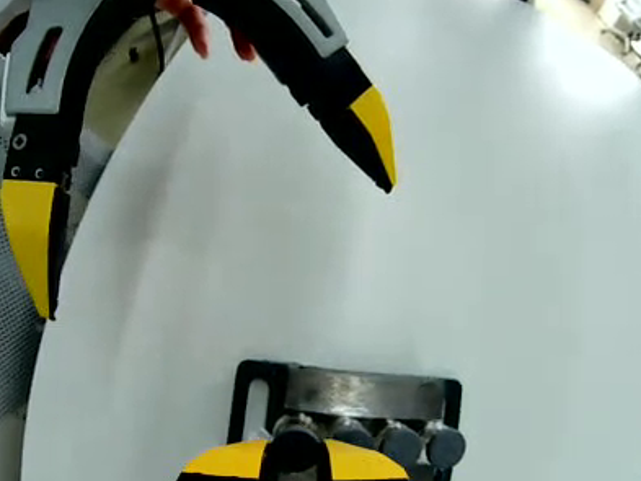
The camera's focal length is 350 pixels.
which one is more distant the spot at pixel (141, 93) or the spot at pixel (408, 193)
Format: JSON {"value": "spot at pixel (141, 93)"}
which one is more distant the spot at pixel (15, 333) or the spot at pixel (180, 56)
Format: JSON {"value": "spot at pixel (180, 56)"}
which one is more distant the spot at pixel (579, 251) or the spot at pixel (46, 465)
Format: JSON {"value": "spot at pixel (579, 251)"}
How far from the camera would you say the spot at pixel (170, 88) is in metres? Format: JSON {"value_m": 0.265}
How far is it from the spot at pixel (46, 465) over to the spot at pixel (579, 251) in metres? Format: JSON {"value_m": 0.451}
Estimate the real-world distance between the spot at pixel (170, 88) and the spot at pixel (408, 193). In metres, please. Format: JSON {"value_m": 0.218}
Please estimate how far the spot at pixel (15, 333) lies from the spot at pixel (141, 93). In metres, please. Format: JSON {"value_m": 1.286}
